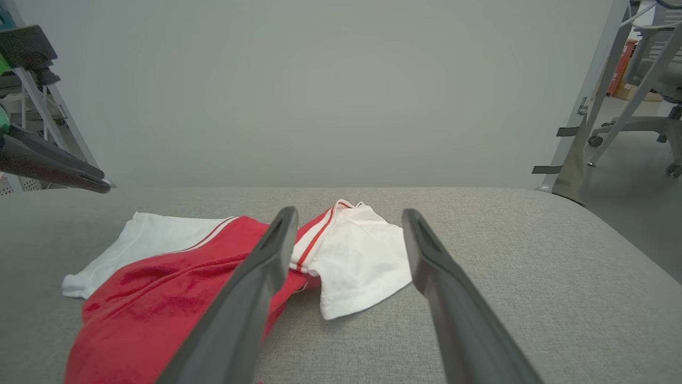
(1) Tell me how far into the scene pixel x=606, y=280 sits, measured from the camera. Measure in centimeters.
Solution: Approx. 24.6 cm.
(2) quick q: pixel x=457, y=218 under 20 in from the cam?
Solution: Yes.
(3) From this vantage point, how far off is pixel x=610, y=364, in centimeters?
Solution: Approx. 17.9 cm.
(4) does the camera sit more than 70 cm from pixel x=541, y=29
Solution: No.
